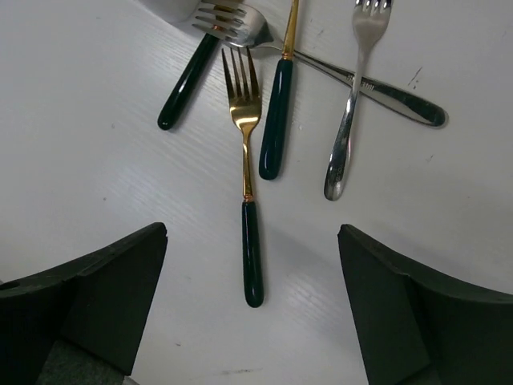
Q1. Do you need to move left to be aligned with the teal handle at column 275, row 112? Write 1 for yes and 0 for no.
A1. 0

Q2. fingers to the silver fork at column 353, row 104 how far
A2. 12.0 cm

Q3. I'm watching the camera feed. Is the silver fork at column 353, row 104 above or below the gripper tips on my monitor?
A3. above

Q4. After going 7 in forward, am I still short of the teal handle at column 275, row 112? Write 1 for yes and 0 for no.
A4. 0

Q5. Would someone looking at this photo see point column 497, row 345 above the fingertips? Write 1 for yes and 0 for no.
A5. 0

